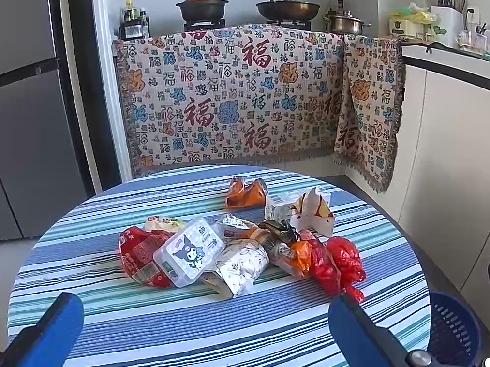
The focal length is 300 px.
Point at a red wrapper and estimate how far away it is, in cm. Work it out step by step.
Location: (139, 250)
Edge pixels: (145, 230), (145, 284)
Size in the image = 284 − 230 = 54 px
Actual size ≈ 7.3 cm
Depth = focal length × actual size / size in the image = 300 × 7.3 / 54 = 40.6 cm
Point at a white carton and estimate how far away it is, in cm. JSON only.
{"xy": [312, 209], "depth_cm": 46.1}
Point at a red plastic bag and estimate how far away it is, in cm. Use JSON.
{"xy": [341, 259], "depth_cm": 36.7}
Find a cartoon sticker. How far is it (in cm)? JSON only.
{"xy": [189, 252], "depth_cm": 36.6}
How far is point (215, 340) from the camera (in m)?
0.310
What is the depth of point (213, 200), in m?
0.586
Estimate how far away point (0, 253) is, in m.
1.204
